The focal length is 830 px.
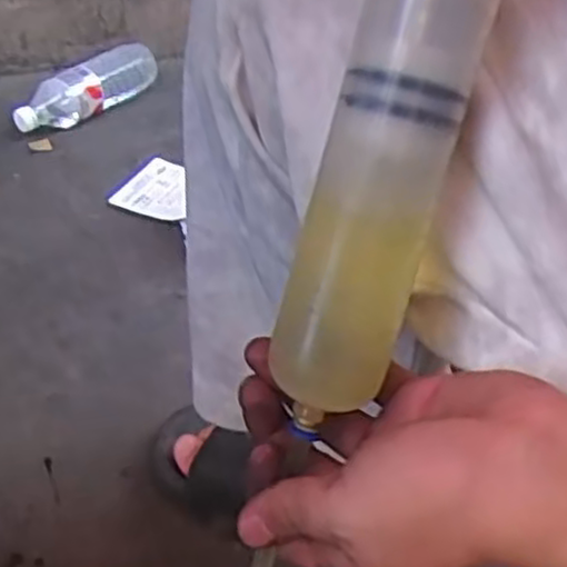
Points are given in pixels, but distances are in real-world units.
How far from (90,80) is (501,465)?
0.991 m

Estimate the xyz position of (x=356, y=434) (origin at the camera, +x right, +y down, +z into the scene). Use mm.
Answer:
(30, 62, 342)

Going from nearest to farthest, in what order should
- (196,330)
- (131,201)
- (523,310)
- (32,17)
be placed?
1. (523,310)
2. (196,330)
3. (131,201)
4. (32,17)

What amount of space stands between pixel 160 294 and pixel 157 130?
0.338 meters

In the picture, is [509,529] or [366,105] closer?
[509,529]

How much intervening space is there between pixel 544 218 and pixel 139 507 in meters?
0.494

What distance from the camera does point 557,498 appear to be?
251 mm

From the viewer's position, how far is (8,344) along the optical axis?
0.824 meters

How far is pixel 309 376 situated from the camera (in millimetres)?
305

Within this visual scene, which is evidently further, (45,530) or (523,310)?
(45,530)

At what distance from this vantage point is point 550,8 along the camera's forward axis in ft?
1.049

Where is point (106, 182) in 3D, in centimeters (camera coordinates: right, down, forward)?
(-23.0, -13.1, 106.4)

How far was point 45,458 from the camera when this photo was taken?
0.736 m

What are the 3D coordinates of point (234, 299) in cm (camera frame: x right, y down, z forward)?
(-3.1, 1.0, 51.7)

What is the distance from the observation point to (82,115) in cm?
113.6

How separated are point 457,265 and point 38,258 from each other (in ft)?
2.245

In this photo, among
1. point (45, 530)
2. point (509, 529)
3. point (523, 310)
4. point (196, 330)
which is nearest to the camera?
point (509, 529)

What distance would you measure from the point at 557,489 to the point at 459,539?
1.32 inches

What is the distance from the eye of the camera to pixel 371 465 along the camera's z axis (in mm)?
278

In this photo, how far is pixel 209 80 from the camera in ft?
1.277

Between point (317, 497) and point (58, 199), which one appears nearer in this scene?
point (317, 497)

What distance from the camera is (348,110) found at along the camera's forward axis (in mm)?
293

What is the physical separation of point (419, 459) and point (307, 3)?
18.2 centimetres
